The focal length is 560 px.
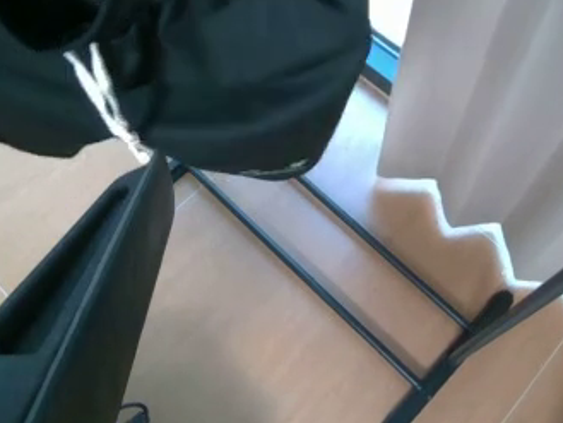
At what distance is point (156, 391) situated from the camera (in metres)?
1.160

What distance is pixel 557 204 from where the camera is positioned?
2.960 ft

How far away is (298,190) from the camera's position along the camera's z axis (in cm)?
131.6

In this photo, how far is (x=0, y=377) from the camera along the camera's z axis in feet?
0.317

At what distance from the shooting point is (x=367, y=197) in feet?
4.257

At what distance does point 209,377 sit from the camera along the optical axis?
1.165 metres

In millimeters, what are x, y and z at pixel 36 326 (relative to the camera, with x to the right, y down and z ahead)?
(-46, 22, 110)

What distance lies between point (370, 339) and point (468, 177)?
1.301 ft

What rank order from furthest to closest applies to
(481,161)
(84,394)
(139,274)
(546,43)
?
1. (481,161)
2. (546,43)
3. (139,274)
4. (84,394)

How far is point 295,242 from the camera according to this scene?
1269mm

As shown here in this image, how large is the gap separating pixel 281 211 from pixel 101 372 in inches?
46.60

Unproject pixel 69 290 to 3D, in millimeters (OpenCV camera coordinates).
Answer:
(-42, 16, 116)

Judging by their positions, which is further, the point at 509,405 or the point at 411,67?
the point at 509,405

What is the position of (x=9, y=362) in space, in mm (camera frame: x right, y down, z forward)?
(-46, 26, 100)

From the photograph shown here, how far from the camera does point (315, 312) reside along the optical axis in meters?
1.203

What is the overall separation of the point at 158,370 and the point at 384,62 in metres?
0.887

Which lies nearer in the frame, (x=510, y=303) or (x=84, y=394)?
(x=84, y=394)

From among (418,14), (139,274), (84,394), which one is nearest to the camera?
(84,394)

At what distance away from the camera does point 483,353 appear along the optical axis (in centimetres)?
114.1

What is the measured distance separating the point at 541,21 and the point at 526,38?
0.123ft

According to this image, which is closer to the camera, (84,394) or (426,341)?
(84,394)

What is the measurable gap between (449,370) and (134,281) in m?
1.074

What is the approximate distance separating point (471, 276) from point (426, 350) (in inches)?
7.68
